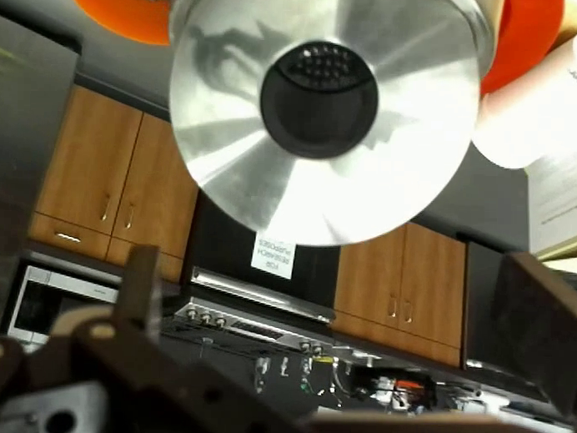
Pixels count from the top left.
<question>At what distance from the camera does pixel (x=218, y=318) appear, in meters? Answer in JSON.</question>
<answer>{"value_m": 3.15}</answer>
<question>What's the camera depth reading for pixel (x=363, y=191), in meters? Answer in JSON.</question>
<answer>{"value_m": 0.22}</answer>
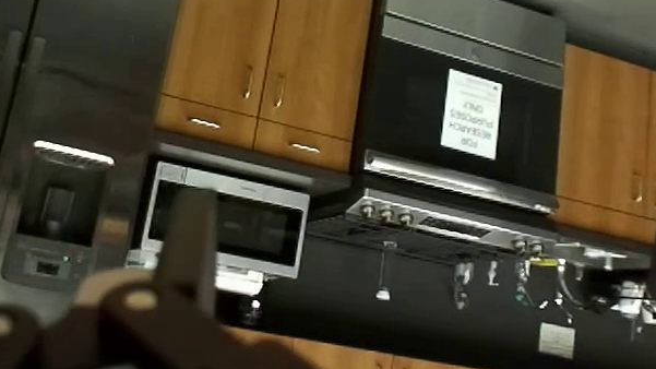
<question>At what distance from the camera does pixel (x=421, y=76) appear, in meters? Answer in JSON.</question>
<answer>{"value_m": 3.28}</answer>
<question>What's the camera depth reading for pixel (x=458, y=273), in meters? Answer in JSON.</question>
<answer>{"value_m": 3.89}</answer>
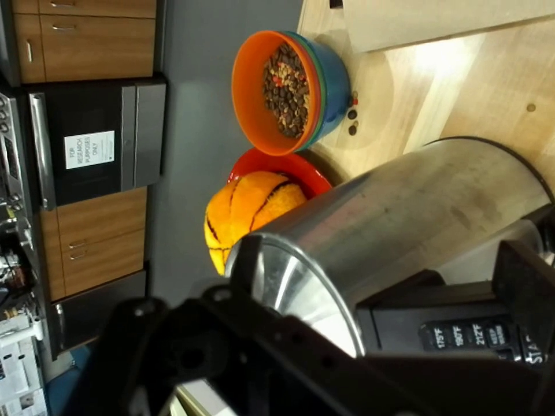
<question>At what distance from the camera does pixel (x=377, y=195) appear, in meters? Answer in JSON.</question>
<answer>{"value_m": 0.26}</answer>
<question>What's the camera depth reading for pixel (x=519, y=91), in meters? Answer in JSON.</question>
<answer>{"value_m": 0.32}</answer>
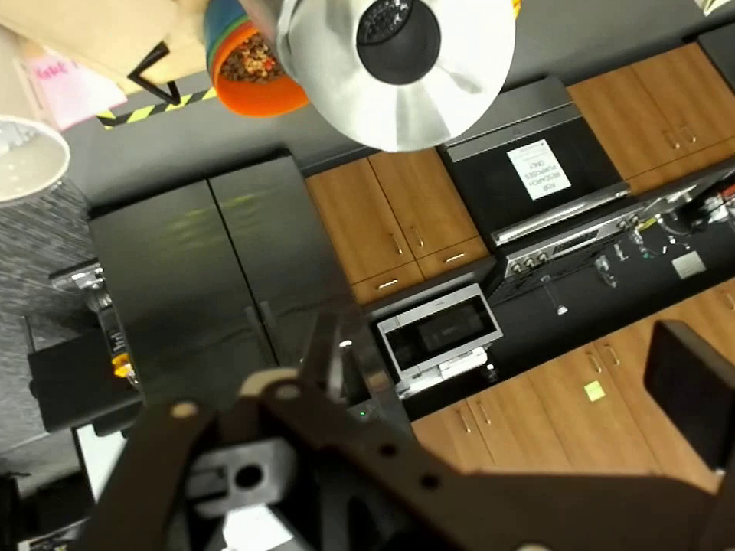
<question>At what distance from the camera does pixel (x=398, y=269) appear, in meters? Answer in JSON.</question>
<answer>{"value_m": 3.01}</answer>
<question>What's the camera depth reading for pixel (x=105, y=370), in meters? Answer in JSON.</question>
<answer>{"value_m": 2.67}</answer>
